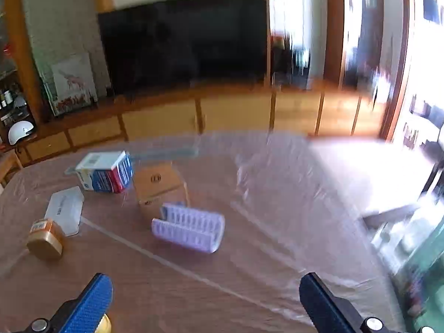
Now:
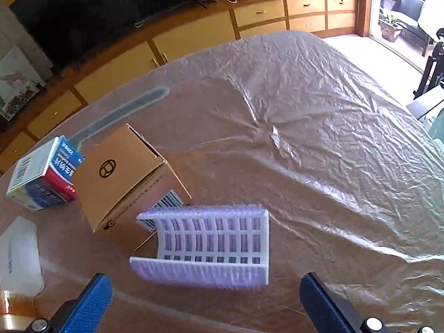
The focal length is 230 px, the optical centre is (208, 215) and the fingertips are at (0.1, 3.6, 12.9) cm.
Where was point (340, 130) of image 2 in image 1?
[285, 200]
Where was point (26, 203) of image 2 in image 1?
[84, 181]
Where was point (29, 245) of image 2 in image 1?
[76, 206]
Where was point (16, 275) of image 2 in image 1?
[63, 217]
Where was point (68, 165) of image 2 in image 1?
[125, 171]
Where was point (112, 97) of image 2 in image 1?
[161, 144]
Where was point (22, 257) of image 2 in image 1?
[72, 209]
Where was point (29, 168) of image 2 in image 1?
[99, 161]
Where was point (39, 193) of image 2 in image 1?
[100, 179]
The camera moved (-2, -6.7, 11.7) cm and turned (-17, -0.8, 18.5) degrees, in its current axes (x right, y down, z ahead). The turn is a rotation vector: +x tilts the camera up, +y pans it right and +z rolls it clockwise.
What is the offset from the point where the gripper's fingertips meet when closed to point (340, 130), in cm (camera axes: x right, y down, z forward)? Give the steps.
Same point in image 1: (285, 200)
Lens distortion: too large to triangulate
Depth by eye ≈ 14.4 cm
Right of the camera ≈ 10.0 cm
Down from the camera ≈ -6.4 cm
From the fingertips = (right, down, depth) − fingertips = (10.0, -6.4, 14.4) − (0.1, 3.6, 12.9) = (9.9, -10.0, 1.5) cm
Would the fingertips close on that exact spot? no
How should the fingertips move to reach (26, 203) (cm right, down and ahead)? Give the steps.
Same point in image 1: (84, 181)
Lens distortion: too large to triangulate
Depth by eye ≈ 18.3 cm
Right of the camera ≈ -18.9 cm
Down from the camera ≈ -1.3 cm
From the fingertips = (right, down, depth) − fingertips = (-18.9, -1.3, 18.3) − (0.1, 3.6, 12.9) = (-19.0, -4.9, 5.4) cm
Would the fingertips close on that exact spot? no
